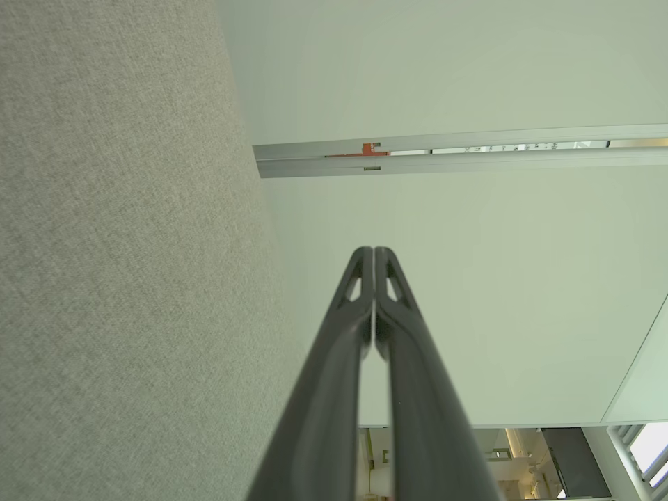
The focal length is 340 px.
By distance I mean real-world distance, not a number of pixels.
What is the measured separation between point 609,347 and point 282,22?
1.137m

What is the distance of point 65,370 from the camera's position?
0.165 m

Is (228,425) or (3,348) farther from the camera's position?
(228,425)

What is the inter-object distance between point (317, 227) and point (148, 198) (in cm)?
58.7

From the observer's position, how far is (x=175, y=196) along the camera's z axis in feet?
0.796

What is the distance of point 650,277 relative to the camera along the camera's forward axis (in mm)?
781

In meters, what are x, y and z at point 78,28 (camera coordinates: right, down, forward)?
(-0.127, -0.110, 0.169)

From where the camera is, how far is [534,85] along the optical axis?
58.3cm

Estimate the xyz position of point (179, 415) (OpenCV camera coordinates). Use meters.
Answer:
(-0.104, 0.112, 0.242)

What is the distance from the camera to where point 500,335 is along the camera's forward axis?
0.939 m

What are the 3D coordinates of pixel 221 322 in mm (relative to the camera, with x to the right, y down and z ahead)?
(-94, 60, 299)

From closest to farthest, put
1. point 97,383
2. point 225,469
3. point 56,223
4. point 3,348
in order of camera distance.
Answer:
point 3,348 → point 56,223 → point 97,383 → point 225,469

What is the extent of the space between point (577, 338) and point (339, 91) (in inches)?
36.38

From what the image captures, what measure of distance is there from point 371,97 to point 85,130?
548mm

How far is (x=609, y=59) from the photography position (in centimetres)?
54.1

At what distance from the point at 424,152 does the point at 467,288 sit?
0.383 meters

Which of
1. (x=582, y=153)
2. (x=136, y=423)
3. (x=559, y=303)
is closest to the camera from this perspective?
(x=136, y=423)

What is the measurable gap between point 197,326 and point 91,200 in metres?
0.121

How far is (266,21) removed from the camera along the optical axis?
1.900 ft

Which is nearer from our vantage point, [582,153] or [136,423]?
[136,423]

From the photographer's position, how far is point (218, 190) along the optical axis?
0.987ft

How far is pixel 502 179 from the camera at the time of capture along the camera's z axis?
69.0 cm
